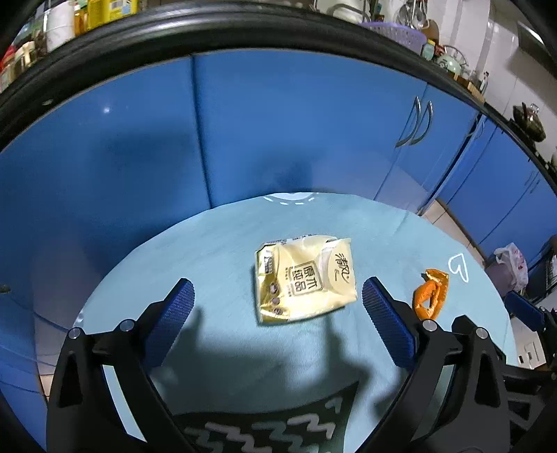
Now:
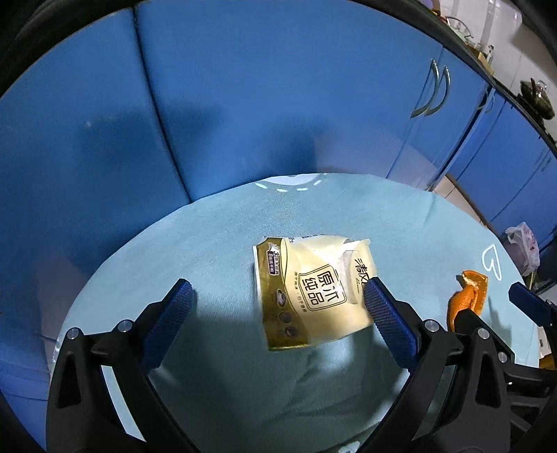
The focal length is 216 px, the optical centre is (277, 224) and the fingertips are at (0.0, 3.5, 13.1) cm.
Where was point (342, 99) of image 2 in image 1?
[334, 132]
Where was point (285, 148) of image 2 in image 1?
[287, 170]
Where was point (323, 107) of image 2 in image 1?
[319, 138]
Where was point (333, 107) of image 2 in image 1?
[327, 138]
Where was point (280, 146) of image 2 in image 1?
[284, 169]
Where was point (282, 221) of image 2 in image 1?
[283, 225]
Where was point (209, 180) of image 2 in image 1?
[226, 192]
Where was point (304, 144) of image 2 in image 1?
[303, 167]
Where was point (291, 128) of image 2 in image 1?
[291, 153]
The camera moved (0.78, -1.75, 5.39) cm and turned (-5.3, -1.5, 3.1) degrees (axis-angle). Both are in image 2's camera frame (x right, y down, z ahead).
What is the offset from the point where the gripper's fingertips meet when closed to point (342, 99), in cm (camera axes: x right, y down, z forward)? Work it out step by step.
In image 1: (334, 132)
Lens distortion: too large to triangulate
Estimated depth ≈ 17.2 cm
Right of the camera ≈ 6.1 cm
Down from the camera ≈ -11.8 cm
Offset = (right, down, depth) - fingertips = (6.1, -11.8, 17.2) - (0.0, 3.5, 13.1) = (6.1, -15.3, 4.1) cm
Between the fingers? no
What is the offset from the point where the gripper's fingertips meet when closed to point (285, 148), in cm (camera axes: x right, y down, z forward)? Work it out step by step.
In image 1: (287, 170)
Lens distortion: small
Without the rotation = (287, 170) rotated by (5.3, 1.5, -3.1) degrees = (289, 147)
Disparity in x = 289 - 285 = 4 px, too small to triangulate
Estimated depth ≈ 18.9 cm
Right of the camera ≈ 0.7 cm
Down from the camera ≈ -7.0 cm
Offset = (right, down, depth) - fingertips = (0.7, -7.0, 18.9) - (0.0, 3.5, 13.1) = (0.7, -10.5, 5.8) cm
Between the fingers? no
